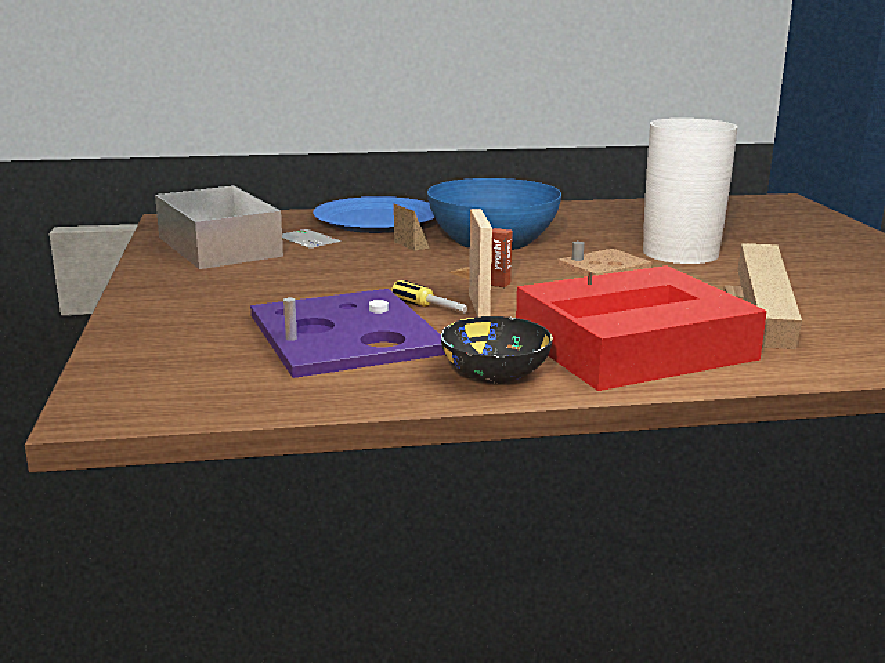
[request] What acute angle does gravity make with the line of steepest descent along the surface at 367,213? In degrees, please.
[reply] 89
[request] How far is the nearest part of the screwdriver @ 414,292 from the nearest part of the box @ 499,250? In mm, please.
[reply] 98
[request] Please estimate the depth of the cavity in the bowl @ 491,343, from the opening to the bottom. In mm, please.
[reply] 32
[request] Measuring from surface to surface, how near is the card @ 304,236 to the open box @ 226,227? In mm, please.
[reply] 32
